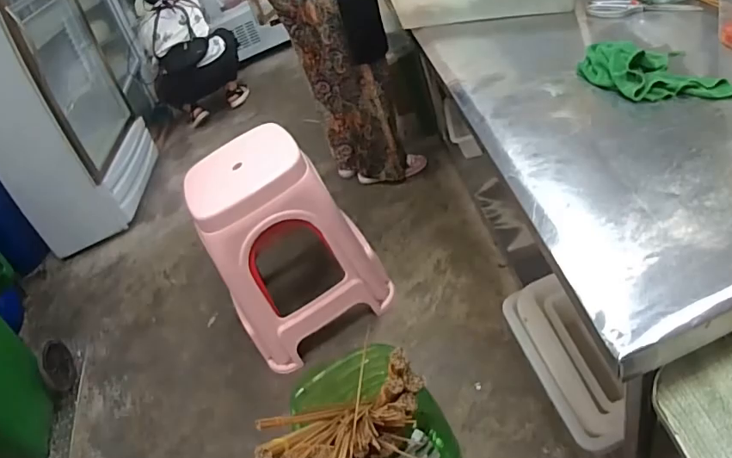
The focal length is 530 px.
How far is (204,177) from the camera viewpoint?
1.22 m

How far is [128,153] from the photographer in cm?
220.4

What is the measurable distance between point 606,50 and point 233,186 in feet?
2.68

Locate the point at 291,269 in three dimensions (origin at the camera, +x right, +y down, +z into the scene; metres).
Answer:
(-0.242, 0.129, 1.704)

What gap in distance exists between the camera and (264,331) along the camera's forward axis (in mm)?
1278

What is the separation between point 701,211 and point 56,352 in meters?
1.84

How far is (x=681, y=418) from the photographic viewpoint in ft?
1.39

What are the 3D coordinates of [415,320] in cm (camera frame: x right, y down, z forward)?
(12.2, 22.7, 130.1)

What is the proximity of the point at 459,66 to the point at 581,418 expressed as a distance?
2.044 ft

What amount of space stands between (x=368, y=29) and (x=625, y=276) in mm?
1133

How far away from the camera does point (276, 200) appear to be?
1.14 m

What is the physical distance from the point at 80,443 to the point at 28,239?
3.890 ft

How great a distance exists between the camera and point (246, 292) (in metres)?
1.21

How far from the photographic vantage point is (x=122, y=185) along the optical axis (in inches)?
82.49

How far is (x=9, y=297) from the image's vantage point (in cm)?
207.1

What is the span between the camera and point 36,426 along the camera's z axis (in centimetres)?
141.6

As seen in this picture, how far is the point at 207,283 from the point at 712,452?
5.117 ft

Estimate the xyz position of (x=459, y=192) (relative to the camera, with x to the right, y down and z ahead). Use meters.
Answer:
(0.274, -0.109, 1.544)
